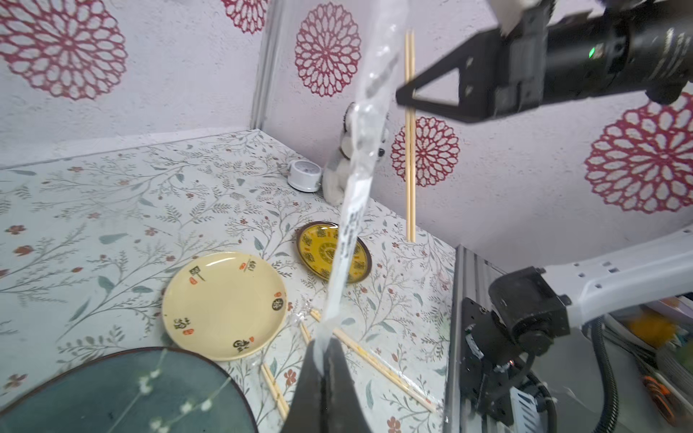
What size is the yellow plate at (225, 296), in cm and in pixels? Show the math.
Real span ≈ 14.5 cm
Opposite edges: (224, 252), (224, 360)
Span in the image = 360 − 252 = 108 px
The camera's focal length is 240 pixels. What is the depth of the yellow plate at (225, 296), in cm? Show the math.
Distance from the camera = focal length × real span / span in the image = 240 × 14.5 / 108 = 32.2 cm
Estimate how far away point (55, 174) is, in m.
0.39
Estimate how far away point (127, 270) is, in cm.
31.6
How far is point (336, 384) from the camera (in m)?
0.07
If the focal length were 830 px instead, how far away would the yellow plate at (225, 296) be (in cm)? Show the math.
Distance from the camera = focal length × real span / span in the image = 830 × 14.5 / 108 = 111.4 cm
